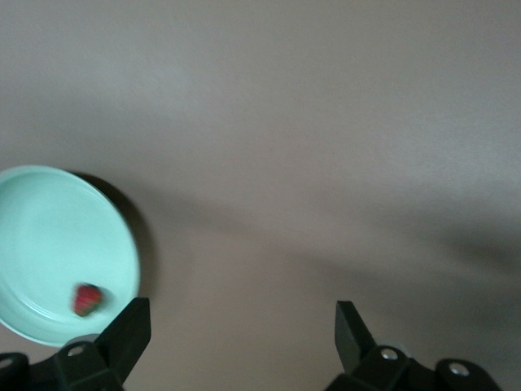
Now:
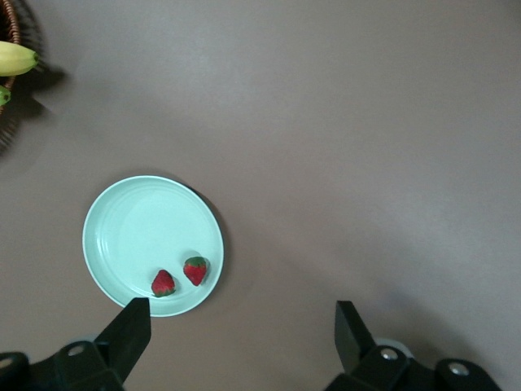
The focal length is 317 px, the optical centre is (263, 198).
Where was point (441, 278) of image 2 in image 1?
[424, 161]
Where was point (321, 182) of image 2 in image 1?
[218, 99]
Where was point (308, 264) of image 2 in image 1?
[247, 210]
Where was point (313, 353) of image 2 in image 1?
[303, 323]
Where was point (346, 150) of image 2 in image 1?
[230, 45]
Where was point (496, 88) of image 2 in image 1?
out of view
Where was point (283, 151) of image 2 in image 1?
[157, 80]
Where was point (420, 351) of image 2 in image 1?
[439, 271]
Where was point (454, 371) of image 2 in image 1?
on the gripper
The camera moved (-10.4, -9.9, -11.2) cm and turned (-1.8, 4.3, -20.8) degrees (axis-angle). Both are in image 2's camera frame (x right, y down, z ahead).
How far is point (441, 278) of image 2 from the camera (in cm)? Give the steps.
In image 1: (424, 161)
Lens distortion: small
Without the rotation = (424, 161) rotated by (1.8, -4.3, 20.8) degrees = (400, 206)
Disparity in y = 206 - 278 = -72 px
Pixels from centre = 206 - 198 = 8 px
Depth = (focal length * move down - pixels from centre * move ahead) / disparity = (317 * (-9.9) - 8 * (-11.2)) / (-72) = (-3138.3 - (-89.6)) / (-72) = -3048.7 / (-72) = 42.3 cm
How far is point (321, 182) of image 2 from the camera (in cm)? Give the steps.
In image 1: (218, 99)
Lens distortion: small
Without the rotation = (218, 99) rotated by (1.8, -4.3, 20.8) degrees = (234, 73)
Disparity in y = 73 - 182 = -109 px
Pixels from centre = 73 - 198 = -125 px
Depth = (focal length * move down - pixels from centre * move ahead) / disparity = (317 * (-9.9) - (-125) * (-11.2)) / (-109) = (-3138.3 - 1400) / (-109) = -4538.3 / (-109) = 41.6 cm
